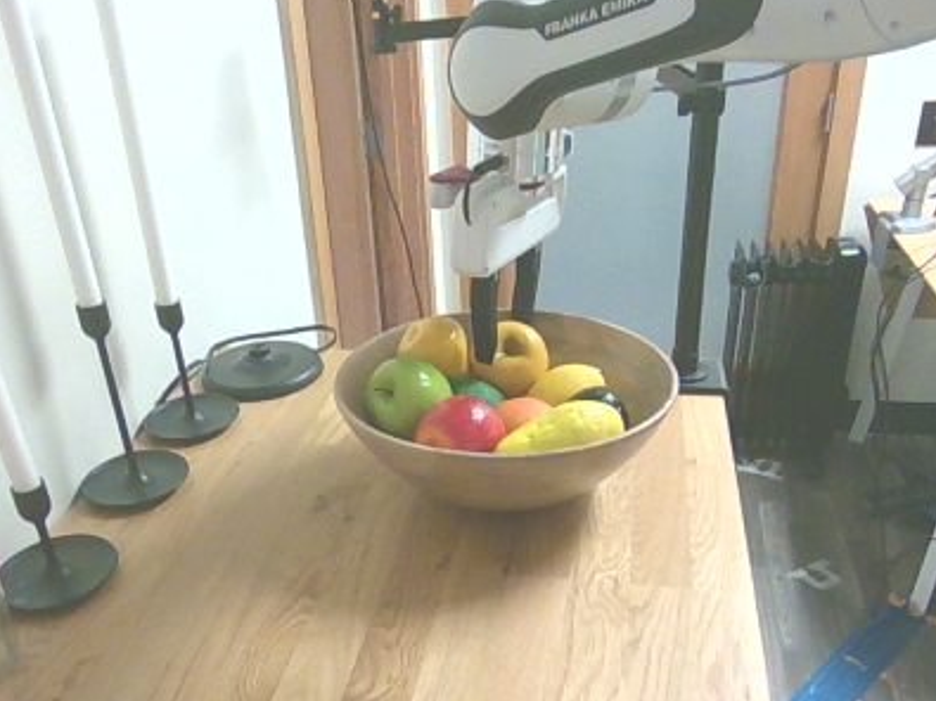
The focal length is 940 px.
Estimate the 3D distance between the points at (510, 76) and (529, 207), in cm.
21.6
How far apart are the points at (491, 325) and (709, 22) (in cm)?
36.3
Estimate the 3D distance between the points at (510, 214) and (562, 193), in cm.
12.2
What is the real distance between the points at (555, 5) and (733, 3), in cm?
12.8
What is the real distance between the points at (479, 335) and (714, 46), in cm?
36.8
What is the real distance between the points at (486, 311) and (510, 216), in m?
0.09
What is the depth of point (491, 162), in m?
0.81
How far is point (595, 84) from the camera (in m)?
0.64
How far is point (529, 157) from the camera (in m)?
0.82
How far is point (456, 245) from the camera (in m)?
0.81
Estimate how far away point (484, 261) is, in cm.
81.2
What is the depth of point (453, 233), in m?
0.81
